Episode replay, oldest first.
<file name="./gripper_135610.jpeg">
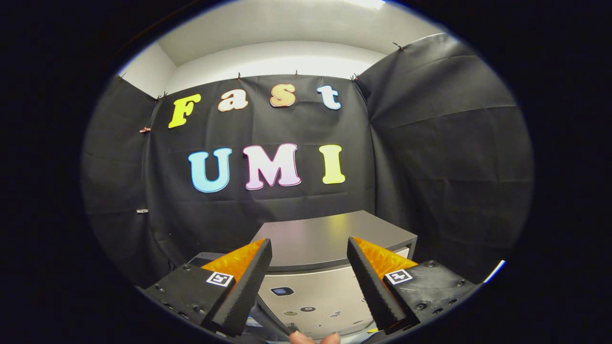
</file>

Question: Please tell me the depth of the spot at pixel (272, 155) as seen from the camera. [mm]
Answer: 985

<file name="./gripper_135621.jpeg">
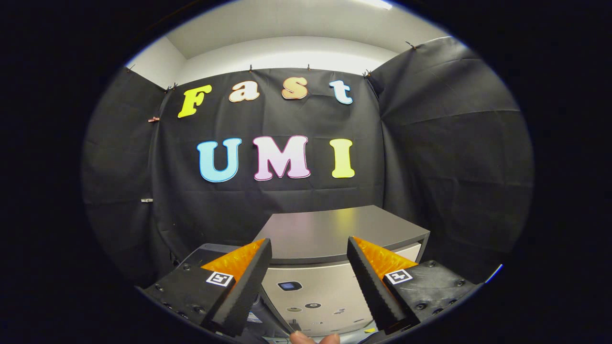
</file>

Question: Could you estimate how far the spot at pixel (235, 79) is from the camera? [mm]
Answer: 916

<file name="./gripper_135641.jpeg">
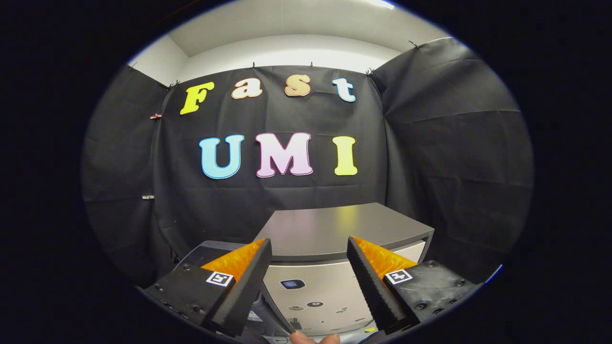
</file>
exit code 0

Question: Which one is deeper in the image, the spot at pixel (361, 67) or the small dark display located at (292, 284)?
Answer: spot at pixel (361, 67)

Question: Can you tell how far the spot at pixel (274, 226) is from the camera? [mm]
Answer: 386

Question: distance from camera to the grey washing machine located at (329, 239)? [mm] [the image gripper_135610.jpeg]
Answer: 368

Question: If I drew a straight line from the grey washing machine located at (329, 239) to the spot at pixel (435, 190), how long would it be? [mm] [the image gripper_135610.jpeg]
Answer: 702

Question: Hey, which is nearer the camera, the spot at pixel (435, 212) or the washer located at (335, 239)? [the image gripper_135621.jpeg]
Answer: washer located at (335, 239)

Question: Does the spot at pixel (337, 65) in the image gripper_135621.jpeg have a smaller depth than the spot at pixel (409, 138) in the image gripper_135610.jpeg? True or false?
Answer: false

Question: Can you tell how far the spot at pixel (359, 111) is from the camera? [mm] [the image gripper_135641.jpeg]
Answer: 1033

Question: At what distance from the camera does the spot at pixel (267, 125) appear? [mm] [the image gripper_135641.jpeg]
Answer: 949

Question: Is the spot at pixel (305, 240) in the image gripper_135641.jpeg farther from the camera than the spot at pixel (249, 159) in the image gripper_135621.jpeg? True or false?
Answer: false

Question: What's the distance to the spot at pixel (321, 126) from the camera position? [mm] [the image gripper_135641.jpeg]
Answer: 1009

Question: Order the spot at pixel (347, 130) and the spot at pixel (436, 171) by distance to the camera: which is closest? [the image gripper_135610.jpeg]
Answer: spot at pixel (436, 171)

